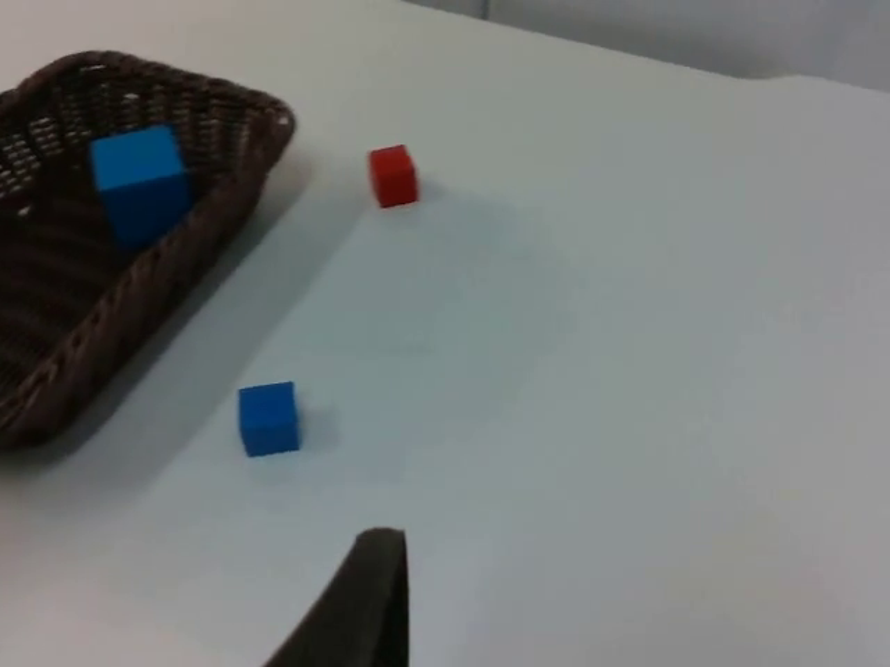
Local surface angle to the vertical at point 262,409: 88 degrees
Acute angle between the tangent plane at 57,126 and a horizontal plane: 73 degrees
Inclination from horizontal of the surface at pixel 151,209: 87 degrees
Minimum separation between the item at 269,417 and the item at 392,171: 7.4 inches
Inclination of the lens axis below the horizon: 47 degrees
